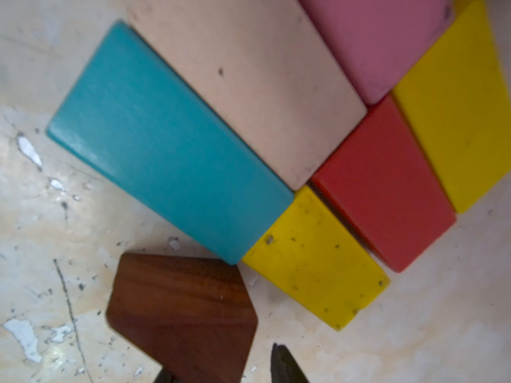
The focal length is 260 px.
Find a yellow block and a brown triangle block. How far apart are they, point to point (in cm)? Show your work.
Yellow block: pixel (451, 98), depth: about 7.9 cm
Brown triangle block: pixel (180, 308), depth: about 7.7 cm
Gap across the image: about 10.3 cm
Depth gap = 7.9 - 7.7 = 0.2 cm
Straight-line distance = sqrt(gap across the image^2 + depth gap^2) = sqrt(10.3^2 + 0.2^2) = 10.3 cm
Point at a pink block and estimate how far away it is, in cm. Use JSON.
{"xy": [378, 31], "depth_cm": 6.5}
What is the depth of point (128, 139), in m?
0.06
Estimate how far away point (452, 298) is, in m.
0.15
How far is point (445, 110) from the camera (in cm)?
8.1
